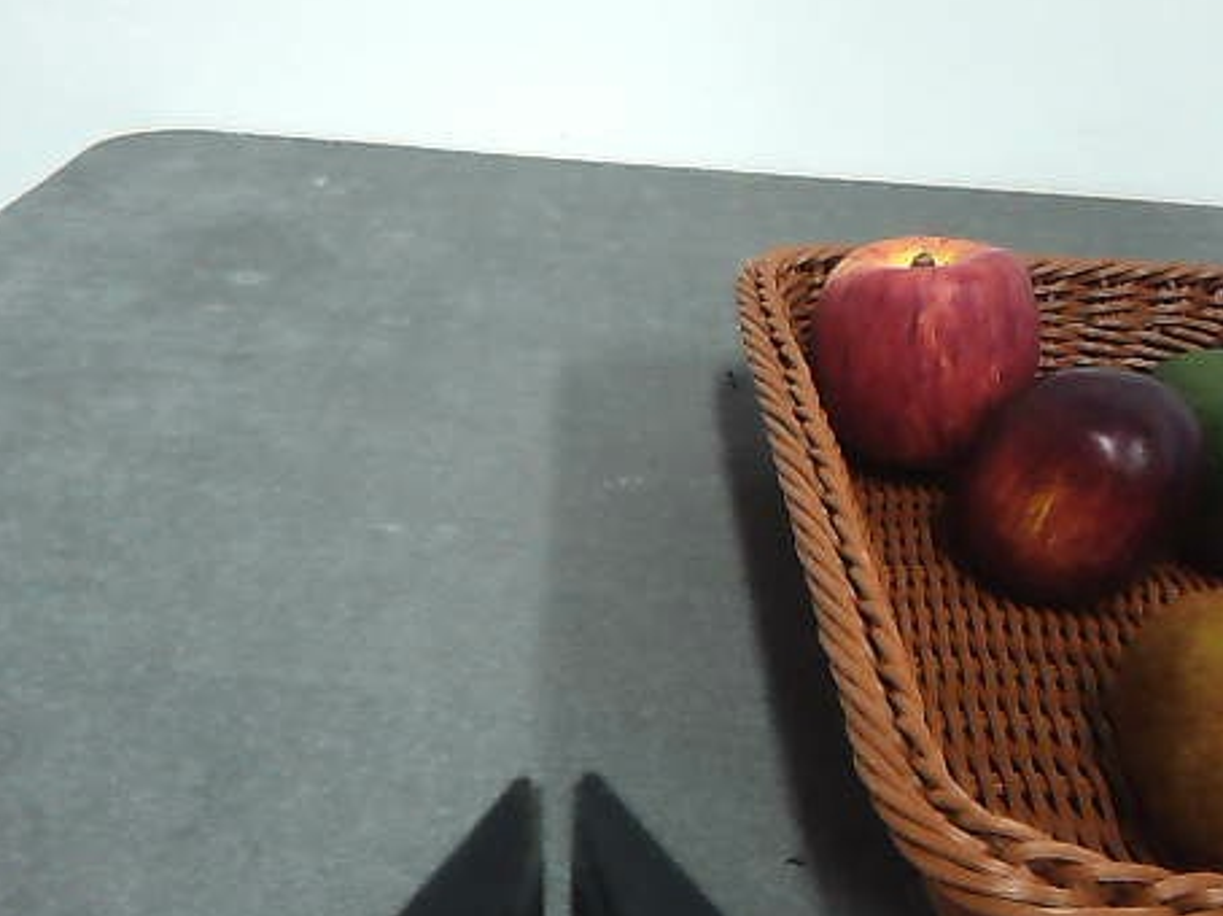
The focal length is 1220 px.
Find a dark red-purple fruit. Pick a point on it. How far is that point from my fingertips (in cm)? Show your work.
Where the fingertips would meet: at (569, 812), depth: about 12.3 cm
Dark red-purple fruit: at (1076, 480), depth: about 31.6 cm
Ahead = object depth - fingertip depth = 31.6 - 12.3 = 19.3 cm
Right of the fingertips: about 13.2 cm
Down from the fingertips: about -3.9 cm
Distance = sqrt(ahead^2 + right^2 + down^2) = sqrt(19.3^2 + 13.2^2 + (-3.9)^2) = 23.7 cm
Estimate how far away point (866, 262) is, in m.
0.384
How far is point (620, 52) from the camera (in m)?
0.682
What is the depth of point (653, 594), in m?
0.354
